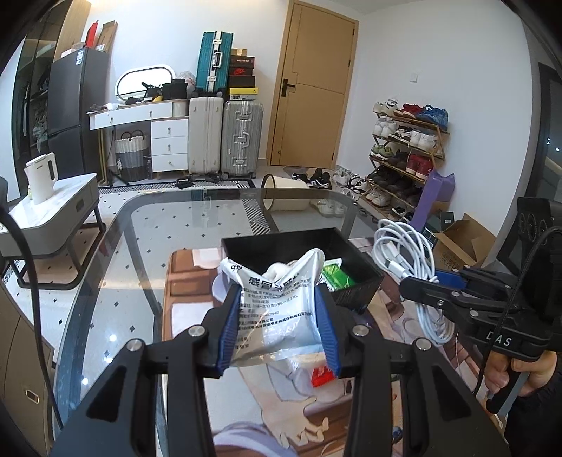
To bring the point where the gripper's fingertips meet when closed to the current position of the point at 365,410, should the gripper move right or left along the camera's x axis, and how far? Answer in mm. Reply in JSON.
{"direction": "right", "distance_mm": 24}

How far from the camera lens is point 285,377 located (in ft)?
0.631

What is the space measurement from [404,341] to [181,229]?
1.439ft

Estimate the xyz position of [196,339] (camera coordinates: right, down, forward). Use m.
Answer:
(-0.032, 0.040, 0.071)

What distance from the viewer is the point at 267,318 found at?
0.358 feet

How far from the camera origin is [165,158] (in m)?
1.647

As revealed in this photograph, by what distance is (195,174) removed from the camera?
5.987 feet

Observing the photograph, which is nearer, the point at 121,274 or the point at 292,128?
the point at 121,274

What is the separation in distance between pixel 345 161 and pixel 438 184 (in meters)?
1.509

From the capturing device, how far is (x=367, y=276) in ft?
0.874

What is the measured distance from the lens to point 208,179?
72.74 inches

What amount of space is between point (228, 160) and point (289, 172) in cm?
75.9

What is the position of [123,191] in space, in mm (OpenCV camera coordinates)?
(-1361, -367, 1489)

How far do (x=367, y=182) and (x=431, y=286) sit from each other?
2.061 metres

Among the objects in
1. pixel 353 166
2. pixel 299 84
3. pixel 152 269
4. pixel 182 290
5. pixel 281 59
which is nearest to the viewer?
pixel 182 290

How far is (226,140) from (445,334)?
1.927 metres

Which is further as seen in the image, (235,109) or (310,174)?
(310,174)

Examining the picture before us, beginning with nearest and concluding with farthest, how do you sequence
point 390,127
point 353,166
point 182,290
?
point 182,290 < point 390,127 < point 353,166

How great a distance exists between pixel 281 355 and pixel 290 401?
0.120 meters

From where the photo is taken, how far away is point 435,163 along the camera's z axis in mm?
1203

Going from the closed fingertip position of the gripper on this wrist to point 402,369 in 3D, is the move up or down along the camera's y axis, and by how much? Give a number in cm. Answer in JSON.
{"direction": "down", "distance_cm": 1.8}

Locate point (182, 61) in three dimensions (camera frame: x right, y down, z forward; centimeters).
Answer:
(-95.4, -168.4, 144.4)

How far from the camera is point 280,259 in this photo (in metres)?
0.317

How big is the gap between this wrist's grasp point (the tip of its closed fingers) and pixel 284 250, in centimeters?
18.3

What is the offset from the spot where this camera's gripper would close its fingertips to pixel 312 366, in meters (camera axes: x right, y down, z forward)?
(0.030, 0.085, 0.037)

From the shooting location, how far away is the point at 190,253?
1.118ft

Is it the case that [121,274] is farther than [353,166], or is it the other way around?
[353,166]
